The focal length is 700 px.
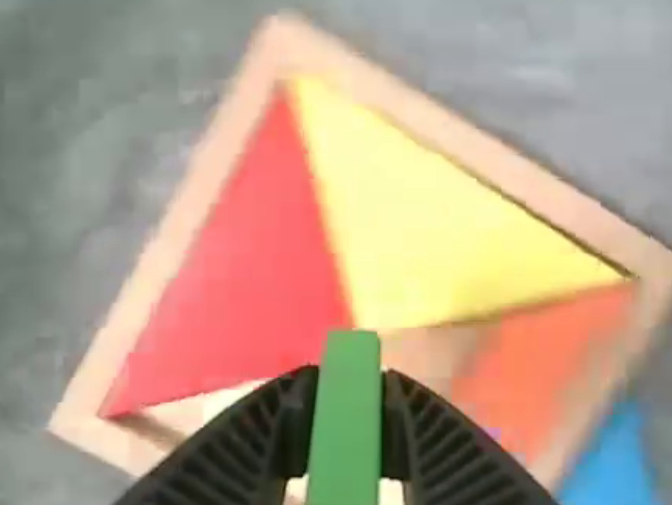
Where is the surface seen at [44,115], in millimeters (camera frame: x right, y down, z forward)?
(-75, -35, 187)

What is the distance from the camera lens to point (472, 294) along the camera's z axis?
185mm

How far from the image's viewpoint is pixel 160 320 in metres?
0.184

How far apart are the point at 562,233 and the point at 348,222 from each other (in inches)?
2.22

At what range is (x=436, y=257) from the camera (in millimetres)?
184

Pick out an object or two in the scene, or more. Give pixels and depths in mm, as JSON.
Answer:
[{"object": "red triangle", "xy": [245, 296], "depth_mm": 184}, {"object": "yellow triangle", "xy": [426, 241], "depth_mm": 184}, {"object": "square wooden tray", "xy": [177, 224], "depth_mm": 180}, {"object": "counter", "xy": [36, 94], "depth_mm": 187}]

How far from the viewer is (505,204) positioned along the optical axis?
18.2 cm

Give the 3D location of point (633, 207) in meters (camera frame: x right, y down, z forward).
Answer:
(0.080, -0.012, 0.187)

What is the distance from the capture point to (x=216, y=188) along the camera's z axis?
17.9 centimetres

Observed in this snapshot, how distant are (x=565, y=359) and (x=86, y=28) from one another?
151mm

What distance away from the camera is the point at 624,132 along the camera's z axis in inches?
7.29

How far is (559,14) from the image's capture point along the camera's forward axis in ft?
0.597

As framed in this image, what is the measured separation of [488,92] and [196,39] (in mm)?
76

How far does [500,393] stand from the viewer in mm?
187

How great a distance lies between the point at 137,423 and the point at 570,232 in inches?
4.91
